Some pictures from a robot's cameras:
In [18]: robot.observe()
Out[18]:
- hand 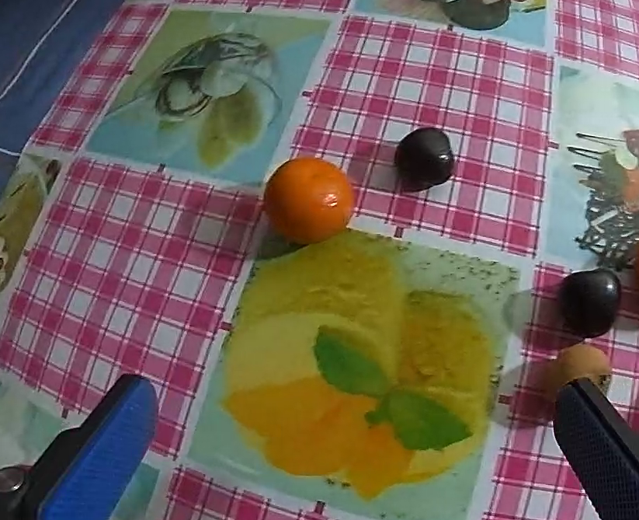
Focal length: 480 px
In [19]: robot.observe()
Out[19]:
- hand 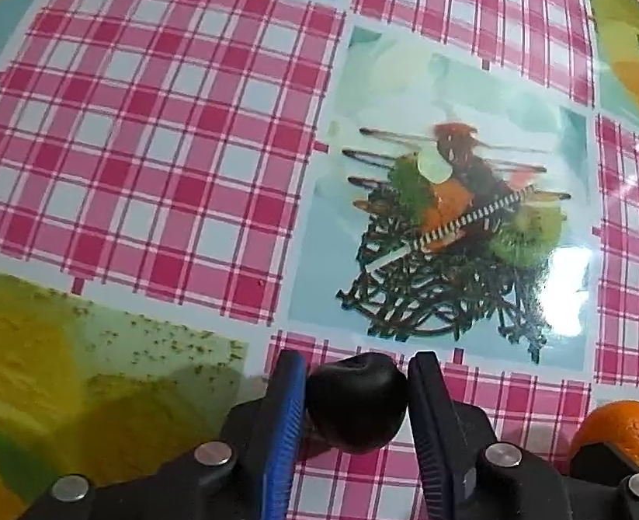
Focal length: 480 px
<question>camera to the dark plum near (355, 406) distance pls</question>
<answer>In this image, the depth of the dark plum near (355, 406) is roughly 12.0 centimeters.</answer>
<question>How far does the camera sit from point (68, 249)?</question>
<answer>The estimated depth of point (68, 249) from the camera is 13.5 centimeters.</answer>
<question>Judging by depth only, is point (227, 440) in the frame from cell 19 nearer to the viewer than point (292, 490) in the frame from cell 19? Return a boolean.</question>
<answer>true</answer>
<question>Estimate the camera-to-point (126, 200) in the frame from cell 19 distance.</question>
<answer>The camera sees point (126, 200) in the frame from cell 19 at a depth of 14.2 centimeters.</answer>
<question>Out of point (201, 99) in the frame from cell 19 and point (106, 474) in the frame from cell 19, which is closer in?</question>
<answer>In the depth comparison of point (201, 99) in the frame from cell 19 and point (106, 474) in the frame from cell 19, the closer one is point (106, 474) in the frame from cell 19.</answer>
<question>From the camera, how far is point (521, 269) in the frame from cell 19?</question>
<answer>In camera coordinates, point (521, 269) in the frame from cell 19 has a depth of 16.4 centimeters.</answer>
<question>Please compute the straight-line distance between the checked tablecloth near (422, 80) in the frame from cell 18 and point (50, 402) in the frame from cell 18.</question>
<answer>As the crow flies, the checked tablecloth near (422, 80) in the frame from cell 18 to point (50, 402) in the frame from cell 18 is 24.7 centimeters.</answer>
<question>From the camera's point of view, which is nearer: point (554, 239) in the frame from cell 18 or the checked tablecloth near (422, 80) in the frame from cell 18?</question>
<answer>Out of point (554, 239) in the frame from cell 18 and the checked tablecloth near (422, 80) in the frame from cell 18, closest to the camera is point (554, 239) in the frame from cell 18.</answer>
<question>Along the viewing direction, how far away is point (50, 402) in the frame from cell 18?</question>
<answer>From where the picture was taken, point (50, 402) in the frame from cell 18 is about 19.6 centimeters away.</answer>
